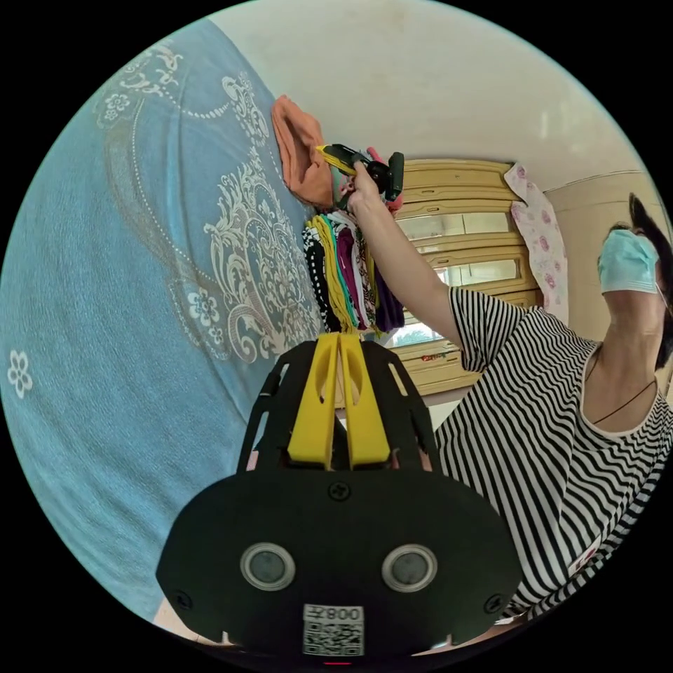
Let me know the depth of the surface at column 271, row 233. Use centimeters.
About 48.4 centimeters.
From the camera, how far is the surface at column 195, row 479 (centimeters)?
About 15.1 centimeters.
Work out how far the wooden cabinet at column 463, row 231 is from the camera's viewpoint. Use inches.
It's 65.9 inches away.
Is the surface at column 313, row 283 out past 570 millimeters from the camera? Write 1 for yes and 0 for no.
1
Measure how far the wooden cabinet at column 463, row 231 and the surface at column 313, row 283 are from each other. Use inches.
76.4 inches
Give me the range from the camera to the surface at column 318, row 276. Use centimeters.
79.0 centimeters from the camera.
